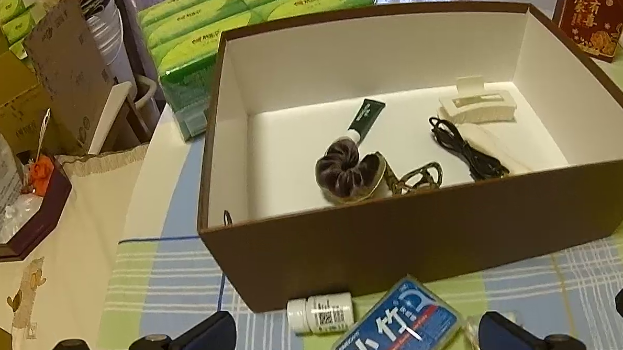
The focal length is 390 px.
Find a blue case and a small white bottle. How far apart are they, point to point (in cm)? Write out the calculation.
Blue case: at (398, 340), depth: about 25.1 cm
Small white bottle: at (319, 314), depth: about 27.0 cm
Offset across the image: about 5.6 cm
Depth offset = 27.0 - 25.1 = 1.9 cm
Total distance = sqrt(offset across the image^2 + depth offset^2) = sqrt(5.6^2 + 1.9^2) = 5.9 cm
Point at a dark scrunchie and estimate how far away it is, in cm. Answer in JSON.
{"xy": [340, 170], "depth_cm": 33.4}
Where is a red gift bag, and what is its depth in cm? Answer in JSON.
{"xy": [597, 11], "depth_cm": 43.4}
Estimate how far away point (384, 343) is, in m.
0.250
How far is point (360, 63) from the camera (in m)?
0.401
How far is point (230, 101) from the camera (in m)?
0.340
